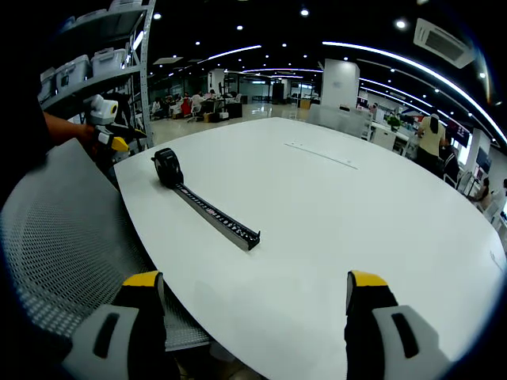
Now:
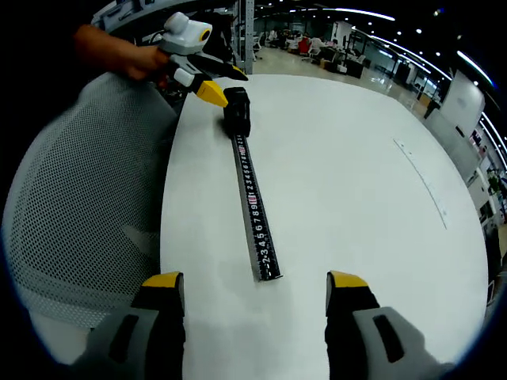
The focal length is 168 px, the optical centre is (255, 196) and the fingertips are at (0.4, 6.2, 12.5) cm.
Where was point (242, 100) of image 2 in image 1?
[172, 156]
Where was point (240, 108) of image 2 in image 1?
[173, 161]
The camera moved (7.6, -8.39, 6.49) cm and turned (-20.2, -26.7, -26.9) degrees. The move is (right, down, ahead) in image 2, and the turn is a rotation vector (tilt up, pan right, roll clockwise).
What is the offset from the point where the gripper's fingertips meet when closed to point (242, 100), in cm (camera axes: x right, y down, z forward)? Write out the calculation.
In image 1: (172, 156)
Lens distortion: too large to triangulate
Depth ≈ 25.4 cm
Right of the camera ≈ -2.3 cm
Down from the camera ≈ -16.4 cm
From the fingertips = (right, down, depth) - fingertips = (-2.3, -16.4, 25.4) - (0.4, 6.2, 12.5) = (-2.7, -22.6, 12.9) cm
Between the fingers? no
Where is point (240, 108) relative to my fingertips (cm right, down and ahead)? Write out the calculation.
In image 1: (173, 161)
Lens distortion: too large to triangulate
Depth ≈ 25.8 cm
Right of the camera ≈ -2.7 cm
Down from the camera ≈ -15.1 cm
From the fingertips = (right, down, depth) - fingertips = (-2.7, -15.1, 25.8) - (0.4, 6.2, 12.5) = (-3.1, -21.3, 13.3) cm
Between the fingers? no
